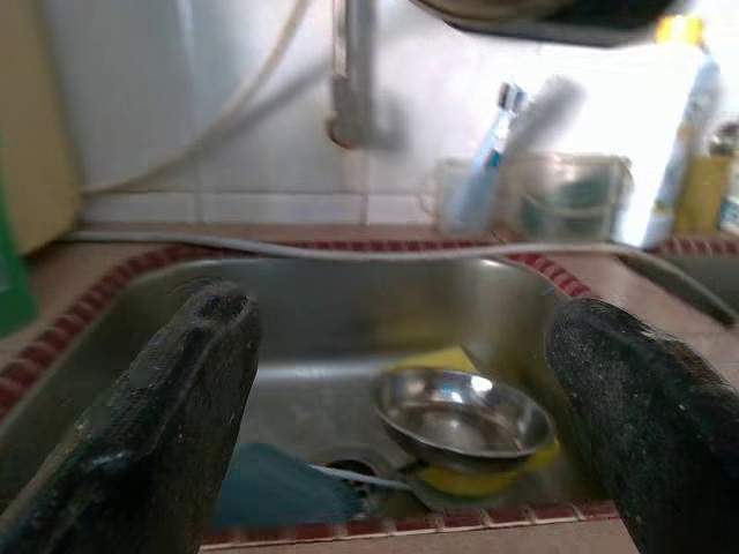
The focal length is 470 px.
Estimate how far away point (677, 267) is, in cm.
53.3
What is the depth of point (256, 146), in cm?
51.3
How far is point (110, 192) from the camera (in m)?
0.510
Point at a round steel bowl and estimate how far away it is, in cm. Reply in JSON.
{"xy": [457, 420], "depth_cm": 40.1}
